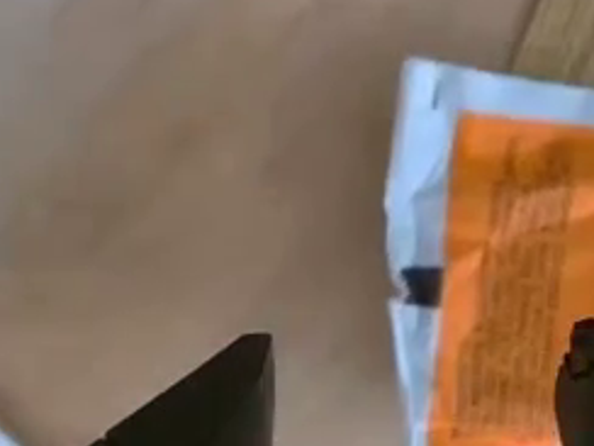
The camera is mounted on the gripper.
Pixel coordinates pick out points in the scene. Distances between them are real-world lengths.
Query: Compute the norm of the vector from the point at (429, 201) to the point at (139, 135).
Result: roughly 1.8 inches
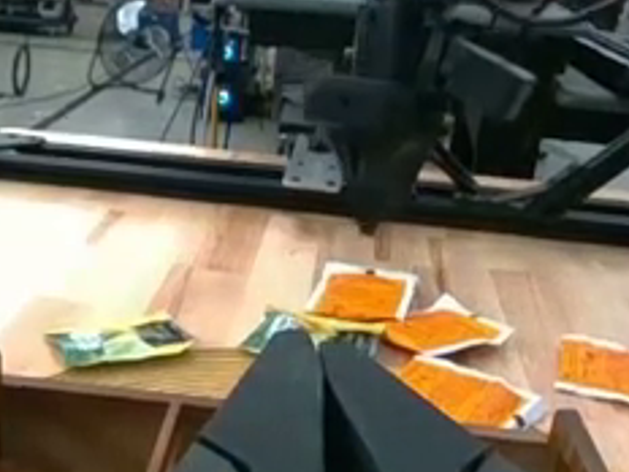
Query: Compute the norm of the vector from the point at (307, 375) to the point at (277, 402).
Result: roughly 0.3 inches
